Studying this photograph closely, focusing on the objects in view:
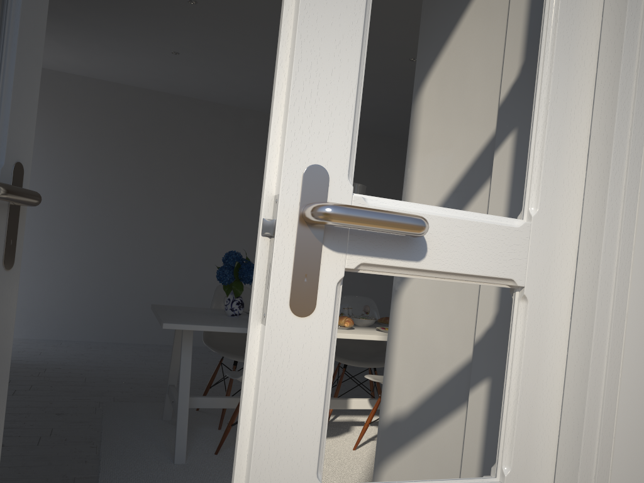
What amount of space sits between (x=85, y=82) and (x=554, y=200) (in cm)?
547

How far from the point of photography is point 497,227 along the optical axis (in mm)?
910

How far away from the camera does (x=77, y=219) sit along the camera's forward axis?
5.43m

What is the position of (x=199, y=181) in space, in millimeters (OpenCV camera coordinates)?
(-1285, -856, 5826)

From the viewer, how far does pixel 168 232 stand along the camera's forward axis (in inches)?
226

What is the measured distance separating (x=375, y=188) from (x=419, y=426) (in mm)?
5142

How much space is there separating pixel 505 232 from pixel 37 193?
89cm

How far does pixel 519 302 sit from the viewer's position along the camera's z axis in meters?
0.94

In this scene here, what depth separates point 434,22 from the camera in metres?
1.73

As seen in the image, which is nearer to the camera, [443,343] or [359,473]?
[443,343]

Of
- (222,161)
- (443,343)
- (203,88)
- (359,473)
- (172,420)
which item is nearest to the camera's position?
(443,343)

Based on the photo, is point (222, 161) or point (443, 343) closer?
point (443, 343)

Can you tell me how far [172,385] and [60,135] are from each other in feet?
11.1

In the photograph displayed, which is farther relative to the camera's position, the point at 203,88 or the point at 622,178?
the point at 203,88

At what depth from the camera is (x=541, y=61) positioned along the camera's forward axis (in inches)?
37.3

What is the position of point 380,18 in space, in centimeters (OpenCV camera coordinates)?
(37, -154, 351)

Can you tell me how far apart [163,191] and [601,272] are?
17.3 ft

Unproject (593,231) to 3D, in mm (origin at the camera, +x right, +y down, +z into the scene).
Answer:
(459, -54, 943)

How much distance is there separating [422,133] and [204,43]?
3.04 metres

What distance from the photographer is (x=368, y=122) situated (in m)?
6.01

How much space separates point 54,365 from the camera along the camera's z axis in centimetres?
434

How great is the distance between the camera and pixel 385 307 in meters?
6.65

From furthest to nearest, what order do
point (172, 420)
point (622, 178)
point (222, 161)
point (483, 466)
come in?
point (222, 161) > point (172, 420) > point (483, 466) > point (622, 178)
